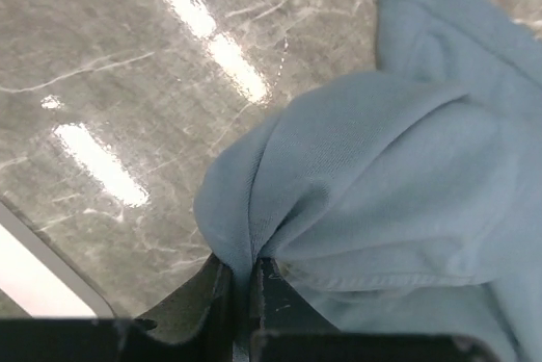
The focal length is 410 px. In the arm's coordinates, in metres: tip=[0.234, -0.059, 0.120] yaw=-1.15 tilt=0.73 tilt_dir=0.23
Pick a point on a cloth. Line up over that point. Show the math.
Cloth: pixel (421, 191)
Where the gripper would land: (225, 200)
Gap right in the image ≈ 0.094 m
Gap up in the image ≈ 0.014 m
Image right, in the arm's axes = (cos(yaw), sin(yaw)) = (cos(-1.15), sin(-1.15)) = (0.408, -0.913)
Image up, in the arm's axes = (-sin(yaw), cos(yaw)) = (0.913, 0.408)
Move = gap right × image right + gap up × image up = 0.094 × (0.408, -0.913) + 0.014 × (0.913, 0.408) = (0.051, -0.080) m
Goal = tip + move = (0.234, -0.059) + (0.051, -0.080) = (0.285, -0.139) m
Length of the move = √(0.051² + (-0.080)²) = 0.095 m
Lined up before the move (within 0.02 m)? 0.095 ≥ 0.02, so no
